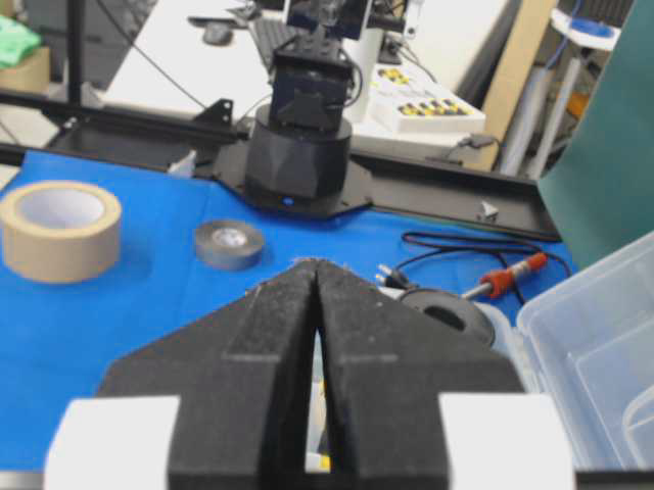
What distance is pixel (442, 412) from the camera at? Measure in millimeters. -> 79
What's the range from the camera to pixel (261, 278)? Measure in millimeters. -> 672
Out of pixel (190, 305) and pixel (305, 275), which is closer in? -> pixel (305, 275)
